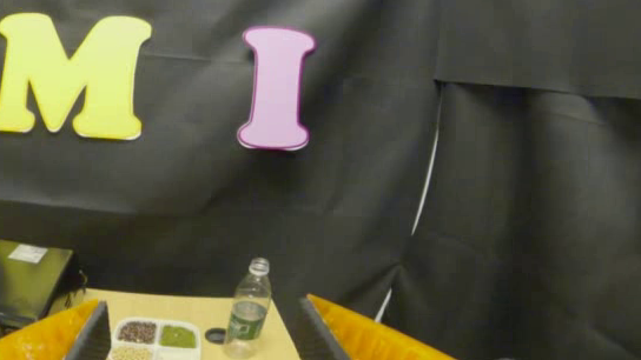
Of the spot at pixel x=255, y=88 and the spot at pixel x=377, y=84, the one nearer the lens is the spot at pixel x=255, y=88.
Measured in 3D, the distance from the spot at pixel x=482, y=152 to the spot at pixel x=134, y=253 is 867 mm.
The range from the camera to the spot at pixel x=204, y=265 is 852 mm.
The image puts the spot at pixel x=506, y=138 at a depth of 803 mm.
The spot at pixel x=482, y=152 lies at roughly 866 mm from the camera.
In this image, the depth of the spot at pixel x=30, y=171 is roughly 632 mm.
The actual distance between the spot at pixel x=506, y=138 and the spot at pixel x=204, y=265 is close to 786 mm.
